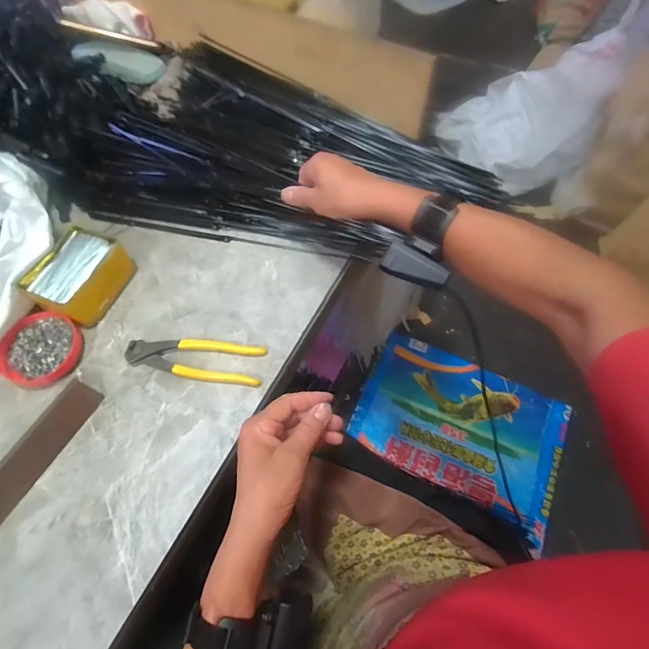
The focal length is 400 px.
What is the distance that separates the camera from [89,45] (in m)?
0.652

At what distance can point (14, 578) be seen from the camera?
39.0 centimetres

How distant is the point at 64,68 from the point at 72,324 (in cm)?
44.5

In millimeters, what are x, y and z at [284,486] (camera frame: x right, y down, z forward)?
(-33, 134, 332)

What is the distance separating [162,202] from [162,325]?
197mm

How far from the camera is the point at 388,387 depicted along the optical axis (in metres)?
1.252

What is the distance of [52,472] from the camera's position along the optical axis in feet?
1.432

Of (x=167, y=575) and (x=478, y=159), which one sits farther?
(x=478, y=159)

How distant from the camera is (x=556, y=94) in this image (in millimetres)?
1485

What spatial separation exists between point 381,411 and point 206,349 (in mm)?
838

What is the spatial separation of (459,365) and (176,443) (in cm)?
105.5

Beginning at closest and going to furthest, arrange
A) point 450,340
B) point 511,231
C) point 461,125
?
point 511,231 → point 450,340 → point 461,125

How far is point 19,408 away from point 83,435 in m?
0.091

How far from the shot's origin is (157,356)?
0.491 meters

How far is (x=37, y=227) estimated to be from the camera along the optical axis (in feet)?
1.594

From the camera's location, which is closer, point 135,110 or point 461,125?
point 135,110

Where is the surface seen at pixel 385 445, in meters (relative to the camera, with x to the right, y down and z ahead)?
(0.180, 0.357, 1.182)

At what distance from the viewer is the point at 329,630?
496 millimetres

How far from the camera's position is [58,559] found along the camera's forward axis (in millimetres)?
398

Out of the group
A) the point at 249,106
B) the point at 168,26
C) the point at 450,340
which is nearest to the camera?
the point at 249,106

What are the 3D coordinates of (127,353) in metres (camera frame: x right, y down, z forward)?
(-0.238, 0.035, 0.482)

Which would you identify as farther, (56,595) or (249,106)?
(249,106)

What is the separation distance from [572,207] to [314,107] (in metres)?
1.572
